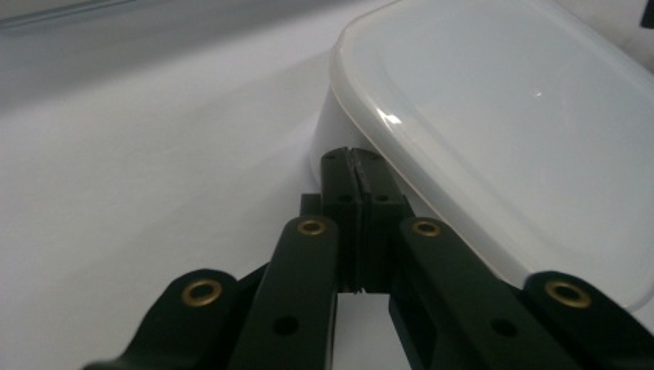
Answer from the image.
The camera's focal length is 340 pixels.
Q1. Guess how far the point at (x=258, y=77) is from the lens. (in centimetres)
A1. Relative to the camera, the point at (x=258, y=77) sits at a depth of 17.1 centimetres.

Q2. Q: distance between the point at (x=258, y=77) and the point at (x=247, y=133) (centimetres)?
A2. Between the point at (x=258, y=77) and the point at (x=247, y=133), the distance is 3.5 centimetres.

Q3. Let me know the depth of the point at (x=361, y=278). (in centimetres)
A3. Along the camera's viewing axis, the point at (x=361, y=278) is 8.6 centimetres out.

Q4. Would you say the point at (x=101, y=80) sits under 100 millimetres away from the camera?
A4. No.

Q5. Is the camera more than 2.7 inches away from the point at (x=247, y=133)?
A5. Yes.

